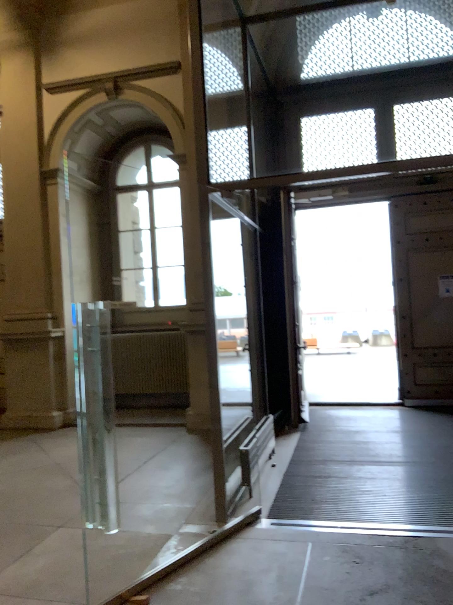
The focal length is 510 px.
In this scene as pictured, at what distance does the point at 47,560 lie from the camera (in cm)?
305

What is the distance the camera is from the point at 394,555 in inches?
113

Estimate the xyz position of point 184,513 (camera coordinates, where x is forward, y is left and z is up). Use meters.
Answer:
(3.63, 0.31, -1.52)

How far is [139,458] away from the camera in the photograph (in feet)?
16.1

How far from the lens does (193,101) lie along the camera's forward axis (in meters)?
3.56

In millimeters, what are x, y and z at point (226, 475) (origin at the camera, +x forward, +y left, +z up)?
(4273, 8, -1468)

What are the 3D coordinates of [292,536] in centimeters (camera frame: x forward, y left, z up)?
(318, -41, -148)

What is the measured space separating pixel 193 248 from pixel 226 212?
381 mm

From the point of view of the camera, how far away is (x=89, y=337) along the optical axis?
2.61 metres

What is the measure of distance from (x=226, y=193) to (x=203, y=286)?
0.68 metres

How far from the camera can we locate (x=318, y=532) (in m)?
3.20

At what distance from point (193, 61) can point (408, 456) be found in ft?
12.4

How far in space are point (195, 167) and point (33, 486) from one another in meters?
2.99

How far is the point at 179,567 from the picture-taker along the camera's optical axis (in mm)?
2889

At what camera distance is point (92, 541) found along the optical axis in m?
3.26

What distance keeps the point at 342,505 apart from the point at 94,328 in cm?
223

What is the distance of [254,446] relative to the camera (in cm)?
488
